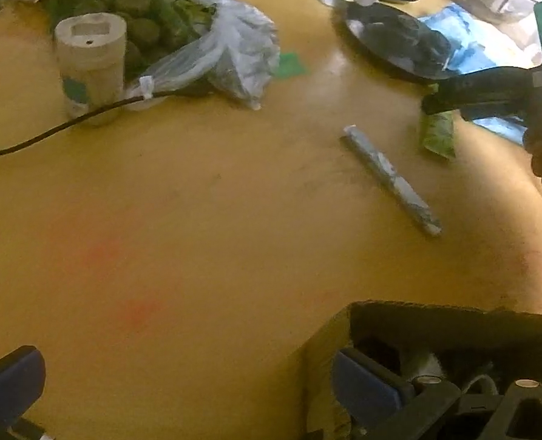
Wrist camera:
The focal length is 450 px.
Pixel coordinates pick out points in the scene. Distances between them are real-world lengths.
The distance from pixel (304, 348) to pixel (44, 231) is 6.9 inches.
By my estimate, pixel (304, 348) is 10.2 inches from the camera.
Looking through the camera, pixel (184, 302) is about 10.2 inches away.
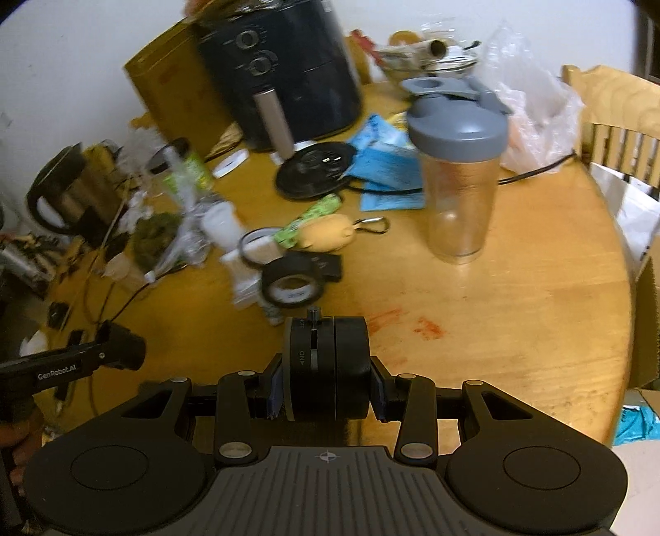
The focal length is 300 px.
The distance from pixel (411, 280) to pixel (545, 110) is 13.9 inches.
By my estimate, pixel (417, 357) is 11.3 inches from the camera.
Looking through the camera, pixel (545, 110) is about 12.7 inches away.
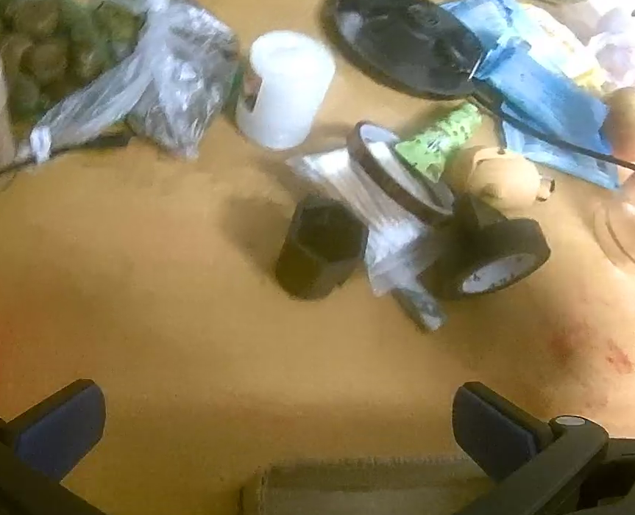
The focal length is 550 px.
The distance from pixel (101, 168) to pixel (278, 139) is 4.3 inches.
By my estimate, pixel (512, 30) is 17.5 inches from the camera.
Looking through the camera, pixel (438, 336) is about 12.3 inches away.
